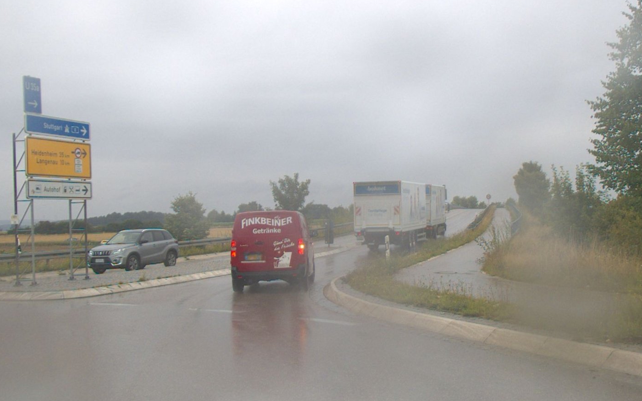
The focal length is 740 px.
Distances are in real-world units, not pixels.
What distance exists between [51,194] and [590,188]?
73.0 feet

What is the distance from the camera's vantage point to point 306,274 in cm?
1749

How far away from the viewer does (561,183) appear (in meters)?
33.3

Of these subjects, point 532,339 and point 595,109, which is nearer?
point 532,339

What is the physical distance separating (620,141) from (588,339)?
480 inches

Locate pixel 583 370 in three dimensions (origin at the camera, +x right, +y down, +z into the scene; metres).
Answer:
(2.58, 1.60, 7.14)

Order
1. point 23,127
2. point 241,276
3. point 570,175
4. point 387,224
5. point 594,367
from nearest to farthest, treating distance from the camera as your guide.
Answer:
1. point 594,367
2. point 241,276
3. point 23,127
4. point 570,175
5. point 387,224

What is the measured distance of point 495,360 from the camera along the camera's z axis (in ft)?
26.0

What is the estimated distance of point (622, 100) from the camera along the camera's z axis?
1755 cm

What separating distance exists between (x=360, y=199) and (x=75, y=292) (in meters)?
21.5

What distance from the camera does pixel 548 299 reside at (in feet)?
32.0

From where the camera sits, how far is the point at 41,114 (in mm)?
20290

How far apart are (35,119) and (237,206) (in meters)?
6.43

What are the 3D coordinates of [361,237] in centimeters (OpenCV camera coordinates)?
(207, 184, 3824)

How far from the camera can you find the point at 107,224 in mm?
21357

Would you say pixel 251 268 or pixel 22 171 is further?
pixel 22 171

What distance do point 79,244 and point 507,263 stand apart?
2351 centimetres

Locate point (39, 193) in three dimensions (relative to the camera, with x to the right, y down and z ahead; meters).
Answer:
(-7.41, -0.17, 20.13)

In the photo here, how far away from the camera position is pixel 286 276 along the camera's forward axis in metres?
17.3

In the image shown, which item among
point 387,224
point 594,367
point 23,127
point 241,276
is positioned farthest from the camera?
point 387,224

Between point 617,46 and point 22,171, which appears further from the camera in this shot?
point 22,171

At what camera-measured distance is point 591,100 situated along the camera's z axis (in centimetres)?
1799

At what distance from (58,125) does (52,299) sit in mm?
5207
